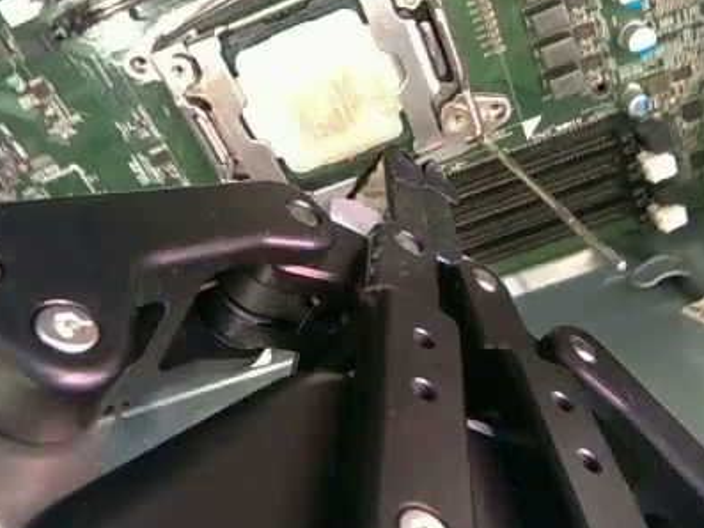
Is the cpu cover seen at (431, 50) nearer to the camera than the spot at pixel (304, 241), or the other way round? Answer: The spot at pixel (304, 241) is closest.
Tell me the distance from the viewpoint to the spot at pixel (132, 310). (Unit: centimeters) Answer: That's 7.7 cm.
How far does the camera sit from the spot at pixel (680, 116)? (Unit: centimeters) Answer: I'd estimate 21.9 cm.
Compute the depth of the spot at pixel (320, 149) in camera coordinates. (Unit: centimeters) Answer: Depth: 21.5 cm.
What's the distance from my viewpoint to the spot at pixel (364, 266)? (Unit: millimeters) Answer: It's 116 mm away.
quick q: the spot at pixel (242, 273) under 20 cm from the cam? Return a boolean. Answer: True
